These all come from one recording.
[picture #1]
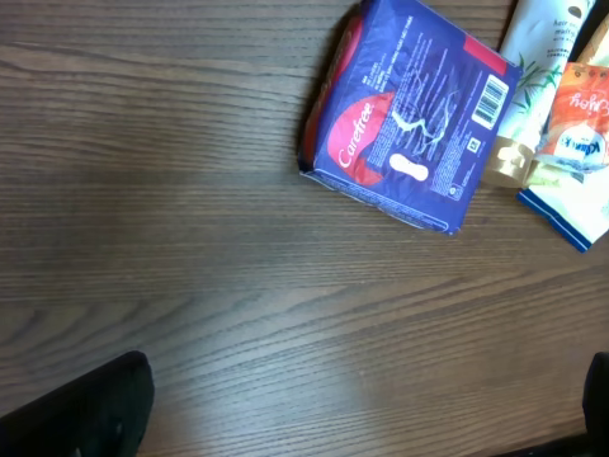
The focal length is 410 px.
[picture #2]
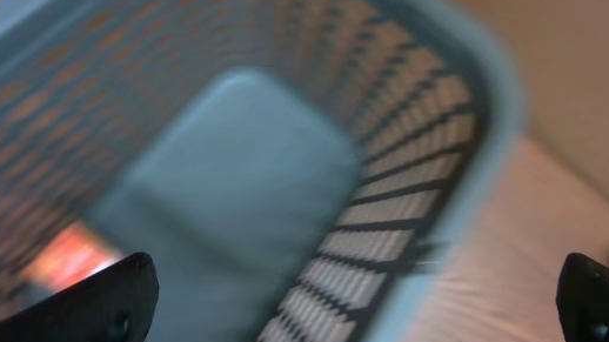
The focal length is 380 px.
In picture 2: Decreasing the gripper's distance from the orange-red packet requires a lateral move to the left.
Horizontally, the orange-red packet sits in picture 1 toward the right.
